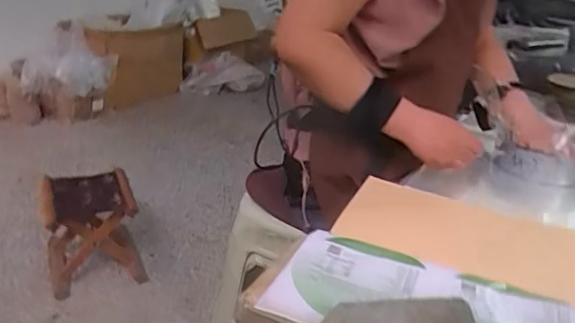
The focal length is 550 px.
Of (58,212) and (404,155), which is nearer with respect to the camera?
(404,155)

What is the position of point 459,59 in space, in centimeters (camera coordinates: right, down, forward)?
(27.3, -16.2, 86.4)

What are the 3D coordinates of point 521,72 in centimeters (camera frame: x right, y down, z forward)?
(60.0, -22.8, 139.5)

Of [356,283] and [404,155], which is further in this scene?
[404,155]

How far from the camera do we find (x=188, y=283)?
1.689m

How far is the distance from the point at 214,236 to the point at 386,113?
1.168m

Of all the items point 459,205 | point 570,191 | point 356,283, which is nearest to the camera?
point 356,283

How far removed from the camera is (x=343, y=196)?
95.5 cm

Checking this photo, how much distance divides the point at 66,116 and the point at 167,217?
3.466 ft

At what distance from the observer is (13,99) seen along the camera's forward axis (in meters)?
2.579

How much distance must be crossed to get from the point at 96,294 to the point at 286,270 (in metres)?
1.176

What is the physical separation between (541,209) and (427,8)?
400 millimetres

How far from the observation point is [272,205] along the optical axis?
3.663 ft

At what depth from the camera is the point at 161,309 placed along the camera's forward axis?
1.540 m

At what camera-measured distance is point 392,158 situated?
2.898 feet

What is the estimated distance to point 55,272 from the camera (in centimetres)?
166.7

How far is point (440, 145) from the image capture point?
832 mm

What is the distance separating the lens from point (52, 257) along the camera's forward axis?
1.717 meters

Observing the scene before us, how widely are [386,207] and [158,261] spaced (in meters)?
1.157

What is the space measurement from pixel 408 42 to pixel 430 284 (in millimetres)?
430

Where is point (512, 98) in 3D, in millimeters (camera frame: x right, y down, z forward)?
(417, -117, 1006)

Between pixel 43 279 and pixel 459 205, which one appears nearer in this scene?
pixel 459 205

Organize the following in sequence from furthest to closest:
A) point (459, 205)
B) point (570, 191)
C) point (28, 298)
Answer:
point (28, 298) > point (570, 191) > point (459, 205)
